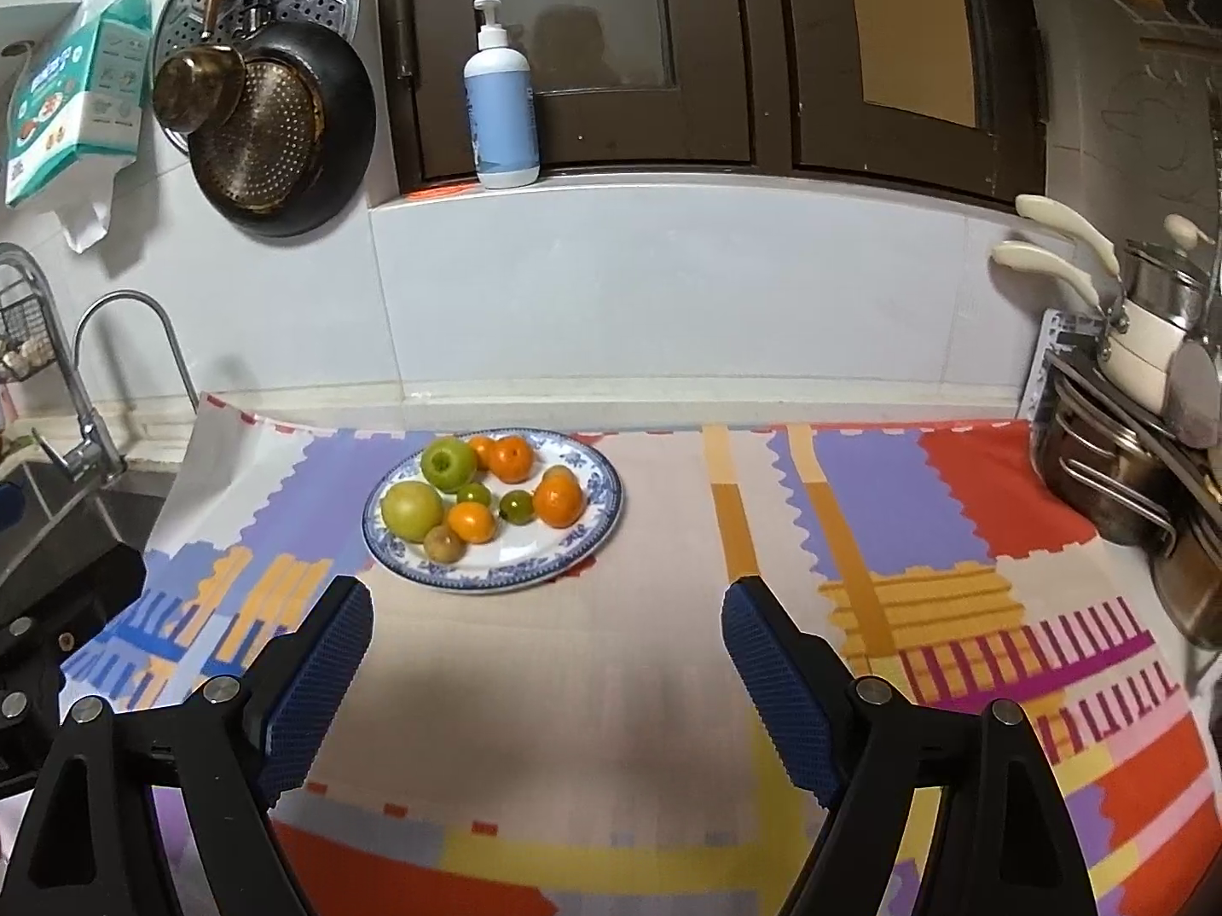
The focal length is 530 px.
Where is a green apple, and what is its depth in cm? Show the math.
Pixel: (409, 507)
Opposite edges: (390, 487), (430, 529)
Apparent span = √((430 - 390)² + (529 - 487)²) = 58 px
Physical span ≈ 4.6 cm
Depth = focal length · physical span / apparent span = 530 · 4.6 / 58 = 42.0 cm
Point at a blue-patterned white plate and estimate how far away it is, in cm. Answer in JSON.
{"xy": [532, 553], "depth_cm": 38.6}
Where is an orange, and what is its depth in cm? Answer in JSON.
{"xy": [471, 518], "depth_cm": 39.5}
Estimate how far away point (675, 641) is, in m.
0.31
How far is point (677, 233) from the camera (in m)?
0.43
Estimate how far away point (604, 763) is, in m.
0.24
